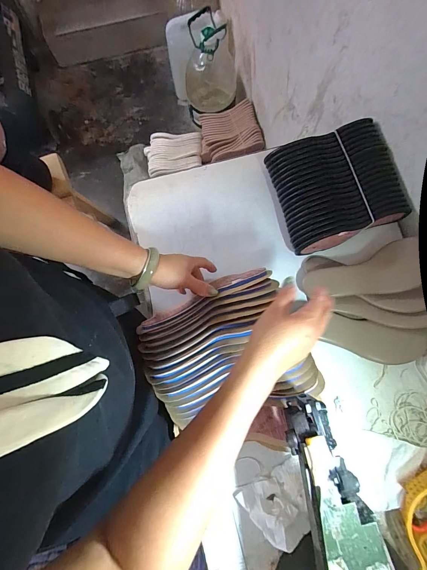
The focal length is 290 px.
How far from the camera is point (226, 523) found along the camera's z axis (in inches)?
20.03

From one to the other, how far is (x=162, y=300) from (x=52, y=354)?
1.253 ft

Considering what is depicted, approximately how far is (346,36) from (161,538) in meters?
0.874

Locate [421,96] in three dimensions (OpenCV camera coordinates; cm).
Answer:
(33.9, -30.6, 47.3)

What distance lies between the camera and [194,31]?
1171 mm

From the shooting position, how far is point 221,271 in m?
0.575

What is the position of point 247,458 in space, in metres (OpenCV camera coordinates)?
(0.060, 0.309, 0.519)

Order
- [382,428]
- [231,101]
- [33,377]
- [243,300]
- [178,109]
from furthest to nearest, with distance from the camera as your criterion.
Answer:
[178,109]
[231,101]
[382,428]
[243,300]
[33,377]

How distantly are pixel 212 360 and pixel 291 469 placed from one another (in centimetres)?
23.6

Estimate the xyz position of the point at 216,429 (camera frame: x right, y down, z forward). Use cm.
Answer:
(0.3, 14.4, 28.9)

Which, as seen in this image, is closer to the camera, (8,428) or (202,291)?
(8,428)

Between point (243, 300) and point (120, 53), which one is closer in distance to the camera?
point (243, 300)

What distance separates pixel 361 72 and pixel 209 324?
0.602 metres

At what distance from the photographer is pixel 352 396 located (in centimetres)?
53.6

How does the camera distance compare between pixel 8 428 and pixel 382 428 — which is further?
pixel 382 428

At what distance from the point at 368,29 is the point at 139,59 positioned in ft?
4.655

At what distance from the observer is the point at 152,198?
605 mm

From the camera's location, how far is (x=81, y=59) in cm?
155.5

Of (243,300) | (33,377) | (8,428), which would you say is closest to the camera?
(8,428)

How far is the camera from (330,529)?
335mm

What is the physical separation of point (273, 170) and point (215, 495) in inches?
23.75

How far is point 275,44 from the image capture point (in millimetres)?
925

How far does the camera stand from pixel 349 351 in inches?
21.48
